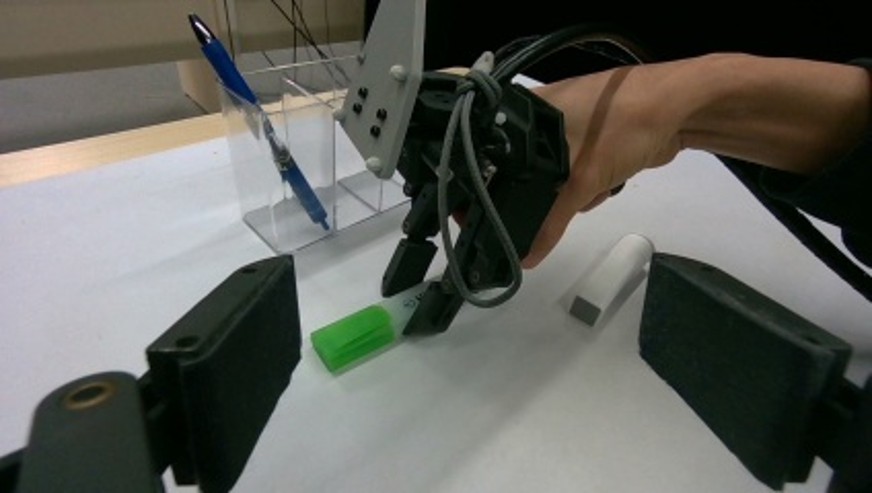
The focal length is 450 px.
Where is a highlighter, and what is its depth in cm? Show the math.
Pixel: (354, 335)
Edges: (363, 308), (385, 351)
Apparent size = sqrt((385 - 363)^2 + (351 - 308)^2) = 48 px
Actual size: about 2.6 cm
Depth = focal length * actual size / apparent size = 450 * 2.6 / 48 = 24.4 cm
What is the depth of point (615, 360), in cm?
26.3
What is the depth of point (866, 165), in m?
0.20
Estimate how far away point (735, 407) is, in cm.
7.2
